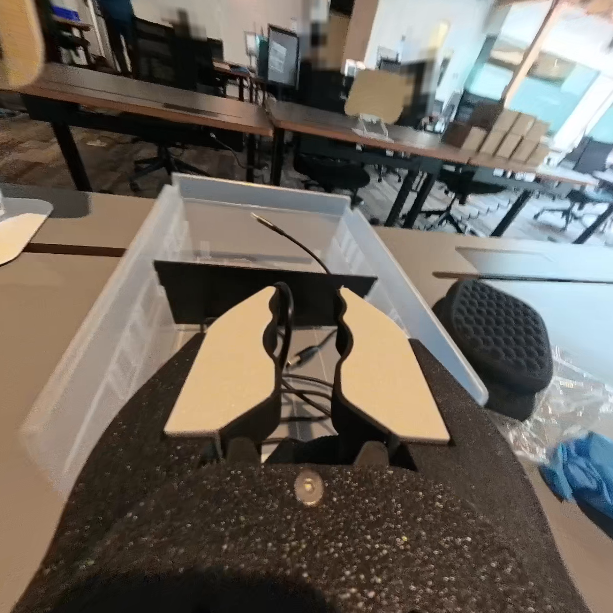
<question>What distance separates the black honeycomb-textured cushion seen at (x=498, y=334) from the camera?</question>
<answer>Approximately 309 millimeters</answer>
<question>Give me the depth of the divider seen at (x=232, y=291).</question>
<answer>Approximately 234 millimeters</answer>
<question>Quick one: the bin seen at (x=99, y=315) or the surface at (x=5, y=200), which is farther out from the camera?</question>
<answer>The surface at (x=5, y=200)</answer>
<question>Please report the distance between the lens and the surface at (x=0, y=360).</question>
<answer>Approximately 206 millimeters</answer>
